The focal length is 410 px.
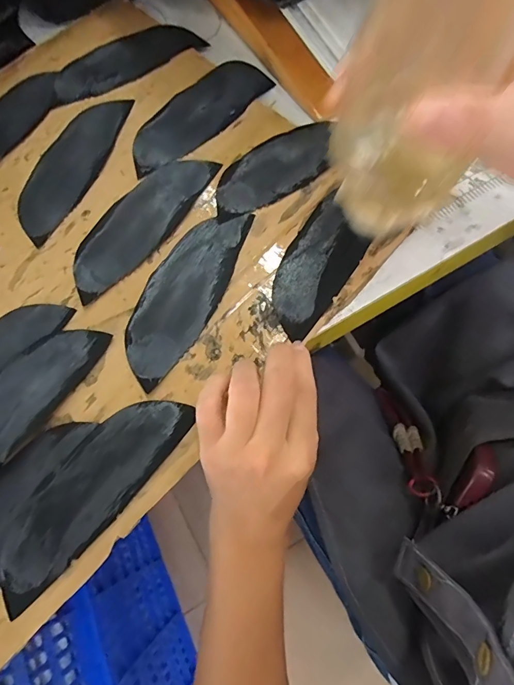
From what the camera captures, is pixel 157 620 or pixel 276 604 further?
pixel 157 620

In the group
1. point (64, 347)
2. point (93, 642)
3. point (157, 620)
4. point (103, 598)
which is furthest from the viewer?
point (157, 620)

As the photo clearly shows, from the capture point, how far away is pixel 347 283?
278mm

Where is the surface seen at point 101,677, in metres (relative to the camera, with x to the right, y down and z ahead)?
(-0.206, 0.445, 0.539)

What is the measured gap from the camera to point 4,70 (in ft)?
1.161

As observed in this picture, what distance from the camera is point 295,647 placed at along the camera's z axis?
0.938m

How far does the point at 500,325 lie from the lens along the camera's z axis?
413 millimetres

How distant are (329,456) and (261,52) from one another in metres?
0.361

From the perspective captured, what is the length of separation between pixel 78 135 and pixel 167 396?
22.8 cm

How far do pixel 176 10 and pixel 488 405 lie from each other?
481mm

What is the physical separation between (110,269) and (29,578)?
0.637 ft

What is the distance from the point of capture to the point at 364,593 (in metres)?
0.330

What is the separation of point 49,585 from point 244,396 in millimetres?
152

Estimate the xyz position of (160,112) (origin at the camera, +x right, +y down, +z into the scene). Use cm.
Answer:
(-7.8, -18.6, 32.7)

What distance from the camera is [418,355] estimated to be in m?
0.444

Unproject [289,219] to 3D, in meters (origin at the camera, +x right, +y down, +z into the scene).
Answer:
(0.023, -0.089, 0.294)

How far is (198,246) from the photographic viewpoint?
0.946 ft

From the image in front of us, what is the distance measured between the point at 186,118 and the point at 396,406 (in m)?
0.340

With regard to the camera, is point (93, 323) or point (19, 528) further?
point (93, 323)

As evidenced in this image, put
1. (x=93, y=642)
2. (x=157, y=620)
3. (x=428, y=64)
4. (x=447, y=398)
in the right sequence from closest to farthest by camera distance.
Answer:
(x=428, y=64) < (x=447, y=398) < (x=93, y=642) < (x=157, y=620)

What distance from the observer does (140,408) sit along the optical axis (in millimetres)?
257

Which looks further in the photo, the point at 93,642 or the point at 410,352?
the point at 93,642

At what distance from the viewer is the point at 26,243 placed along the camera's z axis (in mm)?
297
